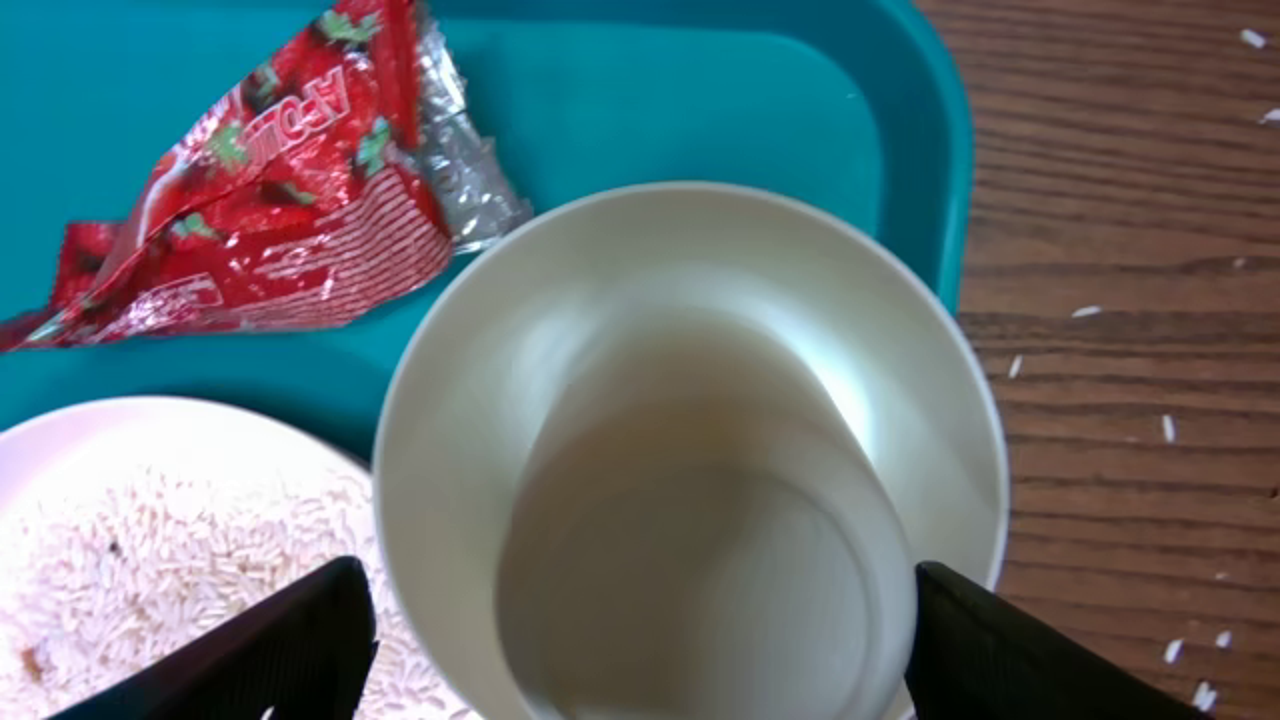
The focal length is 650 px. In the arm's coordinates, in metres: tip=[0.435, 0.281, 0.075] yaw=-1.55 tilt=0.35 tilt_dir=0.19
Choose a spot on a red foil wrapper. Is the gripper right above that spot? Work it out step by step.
Red foil wrapper: at (283, 231)
Going straight down, the gripper lands at: (632, 595)
Gap right in the image ≈ -0.081 m
Gap up in the image ≈ 0.058 m
Image right, in the arm's axes = (cos(yaw), sin(yaw)) = (cos(-1.55), sin(-1.55)) = (0.021, -1.000)
Image up, in the arm's axes = (-sin(yaw), cos(yaw)) = (1.000, 0.021)
Move = gap right × image right + gap up × image up = -0.081 × (0.021, -1.000) + 0.058 × (1.000, 0.021) = (0.056, 0.082) m
Target = tip + move = (0.435, 0.281) + (0.056, 0.082) = (0.491, 0.363) m
Distance to move = √(0.056² + 0.082²) = 0.099 m
Lined up (within 0.02 m)? 0.099 ≥ 0.02, so no
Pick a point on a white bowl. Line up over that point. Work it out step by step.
White bowl: at (691, 439)
Going straight down, the gripper lands at: (632, 595)
Gap right in the image ≈ 0.009 m
Gap up in the image ≈ 0.026 m
Image right, in the arm's axes = (cos(yaw), sin(yaw)) = (cos(-1.55), sin(-1.55)) = (0.021, -1.000)
Image up, in the arm's axes = (-sin(yaw), cos(yaw)) = (1.000, 0.021)
Move = gap right × image right + gap up × image up = 0.009 × (0.021, -1.000) + 0.026 × (1.000, 0.021) = (0.026, -0.008) m
Target = tip + move = (0.435, 0.281) + (0.026, -0.008) = (0.461, 0.273) m
Distance to move = √(0.026² + (-0.008)²) = 0.027 m
Lined up before the move (within 0.02 m)? 0.027 ≥ 0.02, so no
